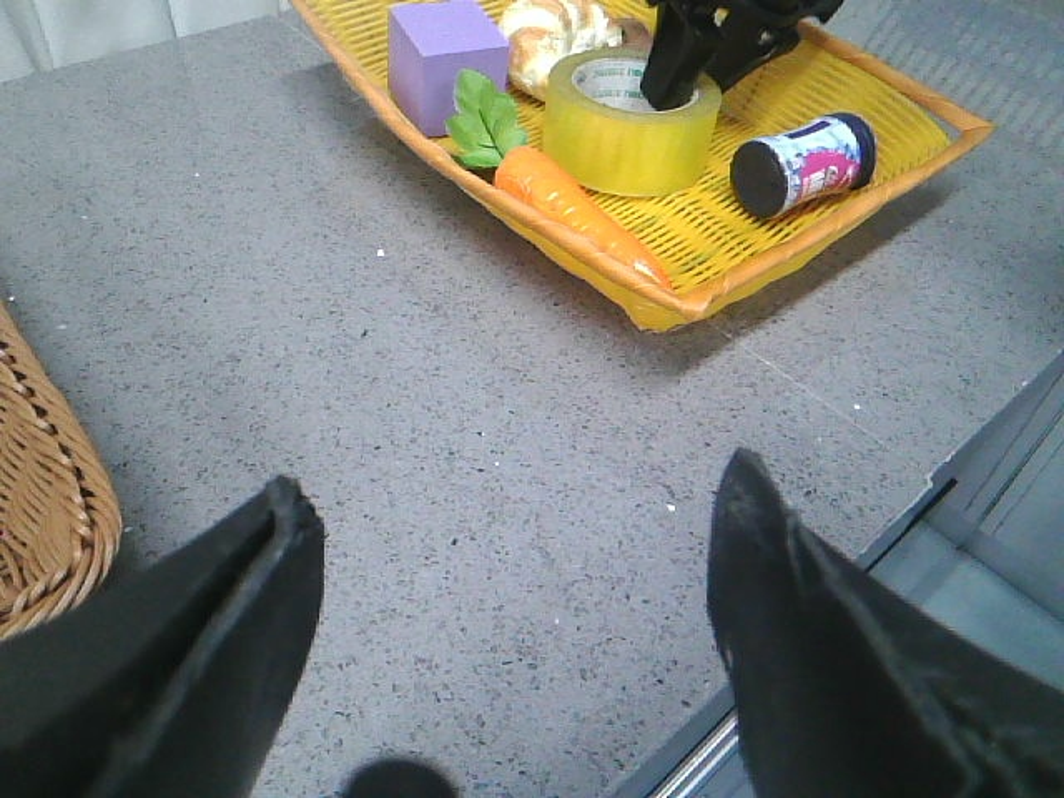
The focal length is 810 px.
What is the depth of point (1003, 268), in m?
0.494
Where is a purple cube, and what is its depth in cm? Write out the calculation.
Pixel: (438, 40)
Edges: (389, 68), (506, 68)
Apparent size = 506 − 389 = 117 px
True size ≈ 7.8 cm
Depth = focal length × true size ÷ apparent size = 810 × 7.8 ÷ 117 = 54.0 cm
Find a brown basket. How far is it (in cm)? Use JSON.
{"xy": [60, 522], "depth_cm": 27.6}
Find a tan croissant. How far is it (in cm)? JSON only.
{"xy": [544, 32], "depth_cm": 56.7}
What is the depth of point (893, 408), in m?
0.408
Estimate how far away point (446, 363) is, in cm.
41.7
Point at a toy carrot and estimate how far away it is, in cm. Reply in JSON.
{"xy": [489, 137], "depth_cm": 49.9}
